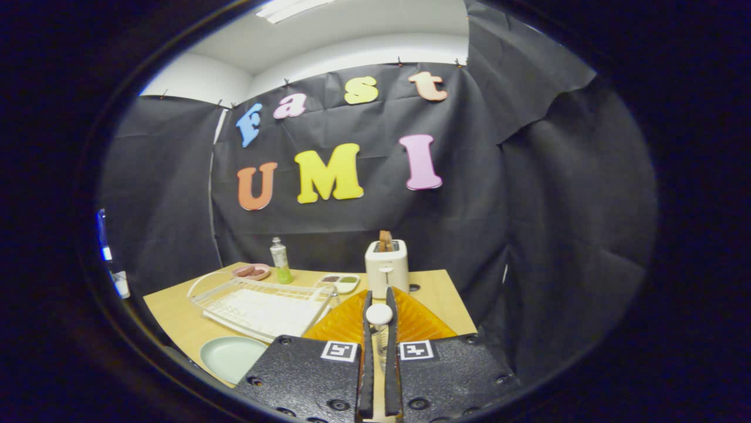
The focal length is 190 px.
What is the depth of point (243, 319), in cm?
31.7
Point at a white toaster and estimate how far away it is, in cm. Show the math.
Pixel: (387, 269)
Opposite edges: (366, 270), (408, 267)
Apparent size = √((408 − 366)² + (270 − 267)²) = 42 px
Actual size ≈ 12.4 cm
Distance from the camera = focal length × actual size ÷ apparent size = 190 × 12.4 ÷ 42 = 56.1 cm
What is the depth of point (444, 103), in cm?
79.3
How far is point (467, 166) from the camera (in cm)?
81.3
